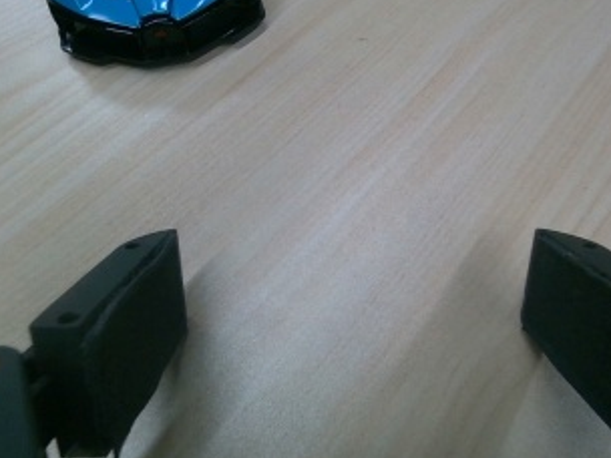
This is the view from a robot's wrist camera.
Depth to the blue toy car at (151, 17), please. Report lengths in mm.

132mm

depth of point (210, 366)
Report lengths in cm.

10.0cm

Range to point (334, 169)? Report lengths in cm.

12.5cm

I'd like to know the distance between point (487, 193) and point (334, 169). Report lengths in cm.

4.4cm

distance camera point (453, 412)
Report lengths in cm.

9.5cm

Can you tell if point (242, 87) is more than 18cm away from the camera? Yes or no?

No

